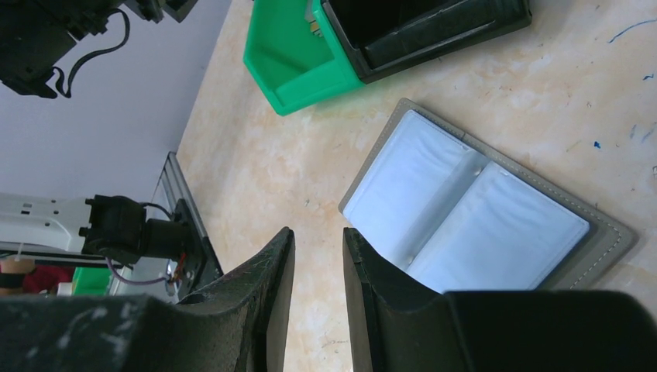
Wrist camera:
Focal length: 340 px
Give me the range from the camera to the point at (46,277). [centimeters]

roughly 127.0 centimeters

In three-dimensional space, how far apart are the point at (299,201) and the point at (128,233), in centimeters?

roughly 29.3 centimeters

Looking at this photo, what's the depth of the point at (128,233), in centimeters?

roughly 47.9 centimeters

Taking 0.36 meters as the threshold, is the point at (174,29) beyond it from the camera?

yep

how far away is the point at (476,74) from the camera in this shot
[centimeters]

roughly 22.2 centimeters

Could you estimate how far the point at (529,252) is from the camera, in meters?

roughly 0.168 meters

